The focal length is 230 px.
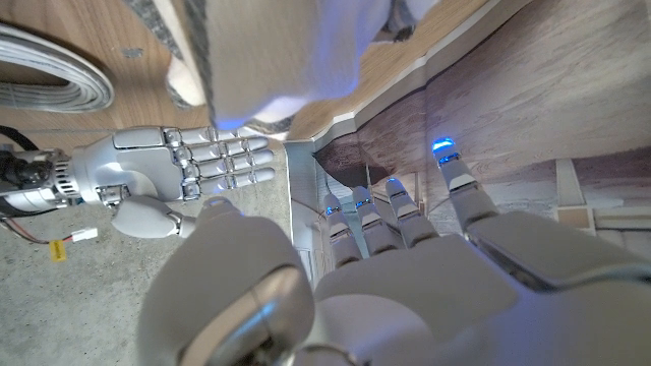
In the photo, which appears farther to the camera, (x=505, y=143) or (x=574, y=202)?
(x=505, y=143)

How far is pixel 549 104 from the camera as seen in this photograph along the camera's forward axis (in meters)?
0.242

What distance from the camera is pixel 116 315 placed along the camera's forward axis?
60.4 cm

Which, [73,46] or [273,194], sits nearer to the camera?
[73,46]

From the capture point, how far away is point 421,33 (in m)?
0.349

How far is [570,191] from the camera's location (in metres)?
0.239

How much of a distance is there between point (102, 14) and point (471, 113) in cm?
43.0

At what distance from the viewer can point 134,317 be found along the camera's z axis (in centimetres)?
62.3

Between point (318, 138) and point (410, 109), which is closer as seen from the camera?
point (410, 109)

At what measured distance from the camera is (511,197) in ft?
0.924

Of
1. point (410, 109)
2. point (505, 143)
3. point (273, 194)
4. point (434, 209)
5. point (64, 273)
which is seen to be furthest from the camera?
point (273, 194)

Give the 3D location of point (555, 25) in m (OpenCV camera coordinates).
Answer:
(0.236, -0.159, 0.232)

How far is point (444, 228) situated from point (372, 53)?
28.6 centimetres

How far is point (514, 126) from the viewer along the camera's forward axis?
27.0cm

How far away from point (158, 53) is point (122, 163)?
0.430 ft

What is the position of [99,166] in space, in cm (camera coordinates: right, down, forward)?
(-26.4, -3.0, 26.2)

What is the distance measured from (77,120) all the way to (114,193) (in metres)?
0.246

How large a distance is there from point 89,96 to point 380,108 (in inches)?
19.21

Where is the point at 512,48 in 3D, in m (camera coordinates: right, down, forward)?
(0.220, -0.159, 0.267)

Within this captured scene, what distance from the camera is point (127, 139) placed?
0.890 ft

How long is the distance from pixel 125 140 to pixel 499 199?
471 millimetres

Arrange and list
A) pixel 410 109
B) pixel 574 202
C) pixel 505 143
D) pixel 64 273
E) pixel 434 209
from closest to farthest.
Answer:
1. pixel 574 202
2. pixel 505 143
3. pixel 434 209
4. pixel 410 109
5. pixel 64 273

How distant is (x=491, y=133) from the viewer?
0.951ft
